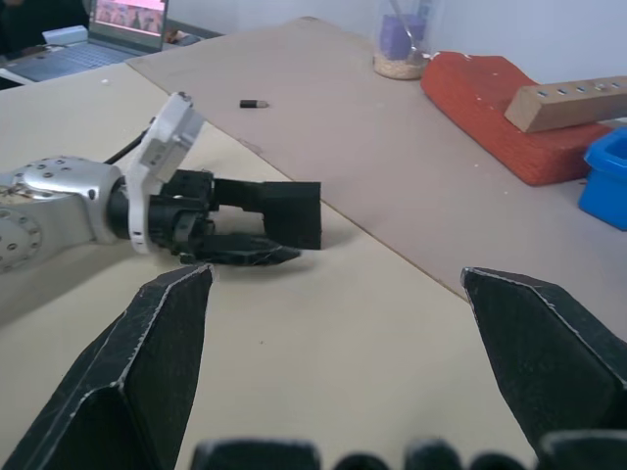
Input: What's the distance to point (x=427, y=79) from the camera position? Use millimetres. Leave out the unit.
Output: 517
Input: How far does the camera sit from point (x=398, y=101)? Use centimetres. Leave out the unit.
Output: 52.3
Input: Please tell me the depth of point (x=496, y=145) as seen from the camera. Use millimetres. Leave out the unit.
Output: 412
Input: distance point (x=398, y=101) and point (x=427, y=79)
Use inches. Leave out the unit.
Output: 1.9
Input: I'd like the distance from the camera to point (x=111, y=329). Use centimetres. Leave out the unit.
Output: 6.5
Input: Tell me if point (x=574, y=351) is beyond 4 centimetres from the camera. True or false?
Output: true
